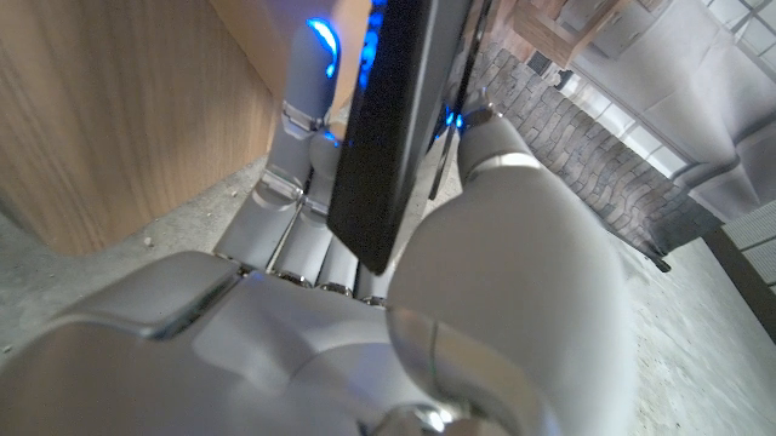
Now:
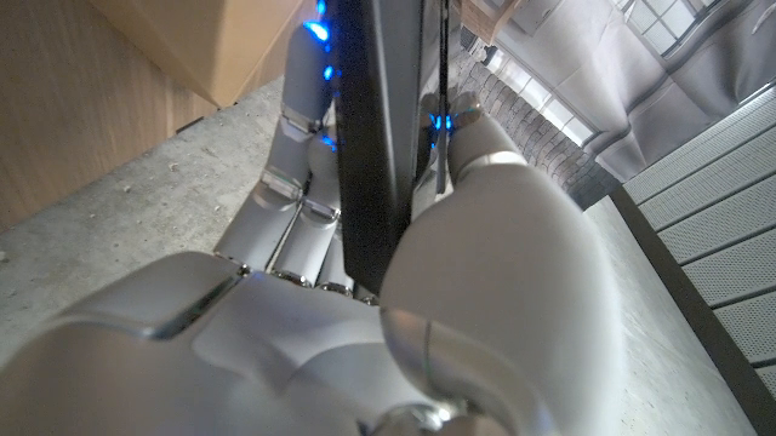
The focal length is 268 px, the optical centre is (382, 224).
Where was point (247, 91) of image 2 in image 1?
hidden
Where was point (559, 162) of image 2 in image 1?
[641, 195]
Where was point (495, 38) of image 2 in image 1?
[571, 62]
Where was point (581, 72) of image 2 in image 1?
[675, 97]
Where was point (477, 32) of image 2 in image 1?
[551, 56]
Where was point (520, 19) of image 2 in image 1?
[602, 43]
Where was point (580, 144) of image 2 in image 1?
[669, 176]
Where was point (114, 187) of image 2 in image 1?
[225, 190]
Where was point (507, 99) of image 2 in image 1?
[581, 125]
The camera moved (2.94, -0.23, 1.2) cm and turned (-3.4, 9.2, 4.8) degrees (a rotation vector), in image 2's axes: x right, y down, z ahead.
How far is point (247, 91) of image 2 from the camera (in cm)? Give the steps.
In image 1: hidden, so can't triangulate
Estimated depth ~ 42.4 cm
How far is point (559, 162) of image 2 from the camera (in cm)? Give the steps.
In image 1: (641, 195)
Lens distortion: small
Corrected for the turn = (641, 195) rotated by (3.4, -9.2, -4.8) degrees = (567, 166)
Shift in x = 567 - 559 = 8 px, too small to triangulate
Estimated depth ~ 73.3 cm
